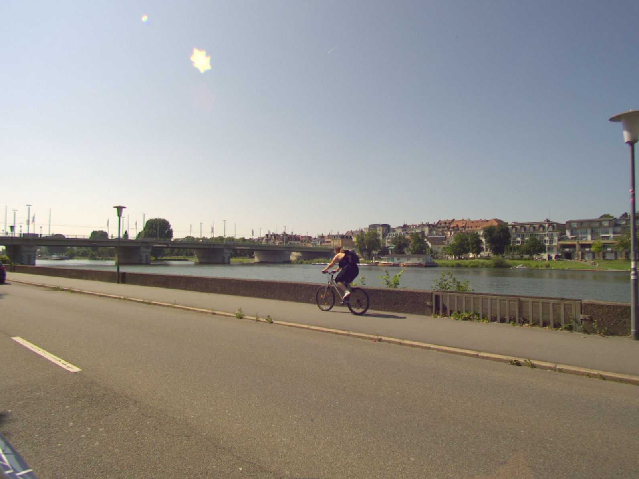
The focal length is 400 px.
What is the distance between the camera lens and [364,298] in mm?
9777

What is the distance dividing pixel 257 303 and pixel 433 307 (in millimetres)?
5640

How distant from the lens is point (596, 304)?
761 centimetres

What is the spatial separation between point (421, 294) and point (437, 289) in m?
1.88

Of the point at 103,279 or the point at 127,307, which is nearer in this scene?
the point at 127,307

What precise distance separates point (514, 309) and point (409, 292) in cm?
238

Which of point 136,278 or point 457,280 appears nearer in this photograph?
point 457,280

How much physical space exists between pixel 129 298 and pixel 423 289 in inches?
429

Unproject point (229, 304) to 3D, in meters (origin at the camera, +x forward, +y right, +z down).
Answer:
(12.58, -2.84, 2.00)

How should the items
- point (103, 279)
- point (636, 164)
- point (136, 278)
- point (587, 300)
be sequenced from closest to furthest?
point (636, 164)
point (587, 300)
point (136, 278)
point (103, 279)

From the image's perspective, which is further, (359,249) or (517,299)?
(359,249)

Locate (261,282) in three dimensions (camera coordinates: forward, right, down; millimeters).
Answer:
(14029, -2044, 1476)

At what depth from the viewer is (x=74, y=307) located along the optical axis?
12.4 meters

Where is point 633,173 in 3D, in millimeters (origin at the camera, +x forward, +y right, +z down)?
(7197, 5538, -1134)

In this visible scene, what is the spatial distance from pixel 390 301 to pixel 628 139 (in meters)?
5.80

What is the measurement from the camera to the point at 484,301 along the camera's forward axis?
8.92 metres

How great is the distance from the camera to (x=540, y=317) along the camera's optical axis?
8.33m

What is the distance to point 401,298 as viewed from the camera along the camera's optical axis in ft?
33.2

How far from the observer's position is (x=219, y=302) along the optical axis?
43.9 feet

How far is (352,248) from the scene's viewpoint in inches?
390

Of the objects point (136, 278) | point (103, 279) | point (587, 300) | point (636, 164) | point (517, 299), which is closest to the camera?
point (636, 164)

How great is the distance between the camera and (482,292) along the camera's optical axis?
9128mm

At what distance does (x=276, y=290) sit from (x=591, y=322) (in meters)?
8.44
